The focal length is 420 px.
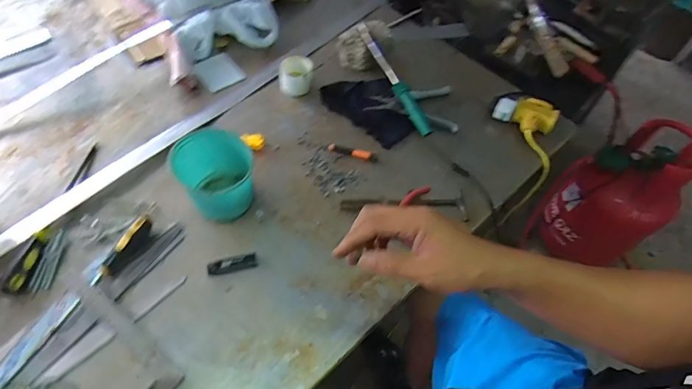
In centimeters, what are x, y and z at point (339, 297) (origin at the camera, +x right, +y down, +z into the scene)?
(-1.1, 16.0, 65.4)

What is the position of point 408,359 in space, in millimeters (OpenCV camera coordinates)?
(156, 408, 1042)

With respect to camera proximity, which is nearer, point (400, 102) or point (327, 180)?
point (327, 180)

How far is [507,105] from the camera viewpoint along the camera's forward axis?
86.3 cm

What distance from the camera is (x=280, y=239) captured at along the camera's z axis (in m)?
0.701

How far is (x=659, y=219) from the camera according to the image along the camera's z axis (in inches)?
51.89

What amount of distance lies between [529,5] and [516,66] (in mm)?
176

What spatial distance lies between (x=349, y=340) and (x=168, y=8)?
779 millimetres

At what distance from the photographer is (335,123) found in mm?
848

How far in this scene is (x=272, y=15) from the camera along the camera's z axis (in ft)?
3.158

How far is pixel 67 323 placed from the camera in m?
0.601

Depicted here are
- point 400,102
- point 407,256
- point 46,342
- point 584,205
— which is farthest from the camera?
point 584,205

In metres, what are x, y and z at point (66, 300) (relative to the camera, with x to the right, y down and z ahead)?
(-0.408, 0.155, 0.614)

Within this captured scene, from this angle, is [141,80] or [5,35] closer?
[141,80]

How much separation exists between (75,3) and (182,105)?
0.461 meters

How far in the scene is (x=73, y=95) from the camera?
893mm

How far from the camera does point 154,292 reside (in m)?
0.649

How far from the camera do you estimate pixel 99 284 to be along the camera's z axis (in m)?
0.631

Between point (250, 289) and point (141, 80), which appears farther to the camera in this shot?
point (141, 80)

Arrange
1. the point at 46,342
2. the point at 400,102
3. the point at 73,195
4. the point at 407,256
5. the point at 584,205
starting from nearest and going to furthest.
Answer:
the point at 407,256 → the point at 46,342 → the point at 73,195 → the point at 400,102 → the point at 584,205

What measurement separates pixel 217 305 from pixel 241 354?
82 millimetres

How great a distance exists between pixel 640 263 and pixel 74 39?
2.039 m

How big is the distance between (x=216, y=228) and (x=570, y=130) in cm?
75.3
